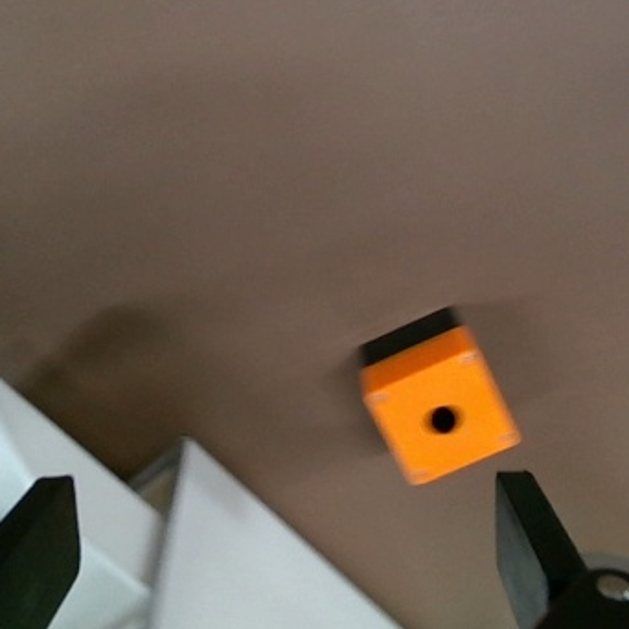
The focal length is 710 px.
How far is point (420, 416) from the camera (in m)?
0.45
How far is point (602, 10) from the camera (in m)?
0.43
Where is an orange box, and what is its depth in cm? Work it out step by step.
Location: (436, 407)
Endpoints: (400, 327), (464, 466)
Size in pixels = sqrt((464 - 400)^2 + (466 - 327)^2) = 153 px
True size: about 9.8 cm
Depth = focal length * true size / size in pixels = 710 * 9.8 / 153 = 45.5 cm
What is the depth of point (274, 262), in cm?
47.1
